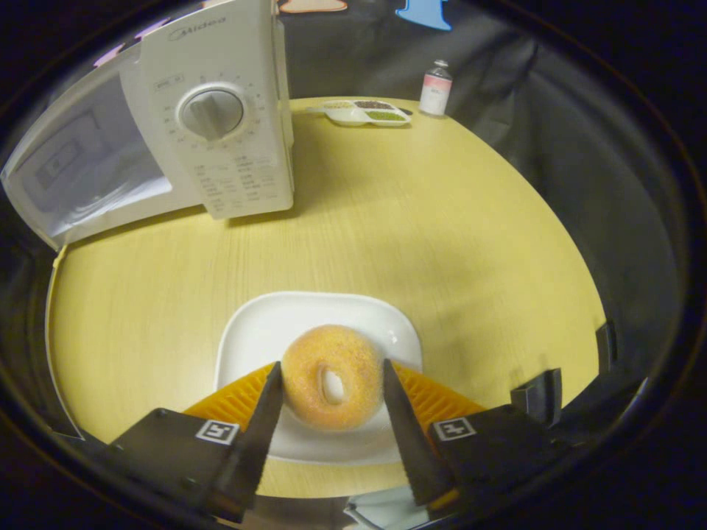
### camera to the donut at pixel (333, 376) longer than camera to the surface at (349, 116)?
No

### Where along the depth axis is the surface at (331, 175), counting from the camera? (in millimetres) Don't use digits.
Two hundred fifty-five millimetres

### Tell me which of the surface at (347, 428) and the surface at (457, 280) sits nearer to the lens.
The surface at (347, 428)

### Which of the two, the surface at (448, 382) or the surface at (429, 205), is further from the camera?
The surface at (429, 205)

